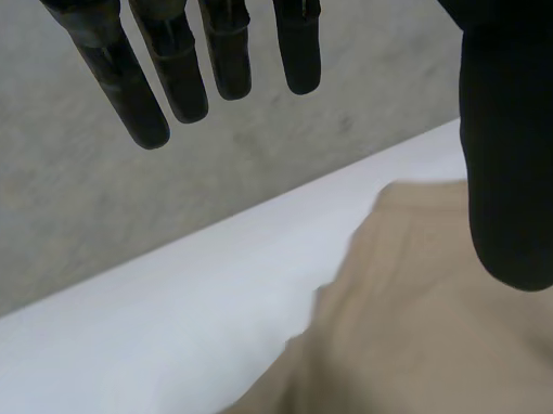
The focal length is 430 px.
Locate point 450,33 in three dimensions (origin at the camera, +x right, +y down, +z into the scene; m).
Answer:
(0.335, -0.336, 0.803)

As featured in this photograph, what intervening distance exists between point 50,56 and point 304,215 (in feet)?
1.355

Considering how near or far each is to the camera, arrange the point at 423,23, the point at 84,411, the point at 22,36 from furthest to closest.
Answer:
1. the point at 423,23
2. the point at 22,36
3. the point at 84,411

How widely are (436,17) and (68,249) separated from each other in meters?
0.749

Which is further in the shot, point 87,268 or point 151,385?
point 87,268

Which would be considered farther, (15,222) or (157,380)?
(15,222)

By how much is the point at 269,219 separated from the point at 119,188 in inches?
9.05

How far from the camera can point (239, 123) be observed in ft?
2.281

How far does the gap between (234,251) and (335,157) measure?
0.269 metres

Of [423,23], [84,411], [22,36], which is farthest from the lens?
[423,23]

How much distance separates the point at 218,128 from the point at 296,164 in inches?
5.85

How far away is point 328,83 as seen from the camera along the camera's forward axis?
73.5 cm

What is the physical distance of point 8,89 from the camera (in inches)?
22.82

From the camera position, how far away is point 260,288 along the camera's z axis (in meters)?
0.541

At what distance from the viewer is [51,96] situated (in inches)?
23.58

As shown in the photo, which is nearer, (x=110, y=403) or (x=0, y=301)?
(x=110, y=403)

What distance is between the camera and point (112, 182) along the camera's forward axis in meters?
0.647

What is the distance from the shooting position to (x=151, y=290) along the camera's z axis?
58.7 cm

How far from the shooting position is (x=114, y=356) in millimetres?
495

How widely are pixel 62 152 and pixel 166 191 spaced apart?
0.499 feet

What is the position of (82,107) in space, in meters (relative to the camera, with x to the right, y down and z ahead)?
(-0.270, -0.139, 0.614)

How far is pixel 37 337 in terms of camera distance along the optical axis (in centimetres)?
55.4

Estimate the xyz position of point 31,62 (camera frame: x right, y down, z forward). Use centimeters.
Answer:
(-32.2, -19.1, 58.3)
